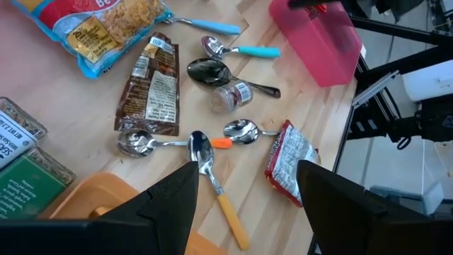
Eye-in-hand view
An instruction says 'move ___ from the brown packet at pixel (148, 105) to reach the jar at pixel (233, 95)' in the camera's view. Which word would make it wrong, left or right?
Answer:
left
To slide the jar until it touches the brown packet at pixel (148, 105), which way, right or left, must the jar be pushed as seen in the image?
Answer:
left
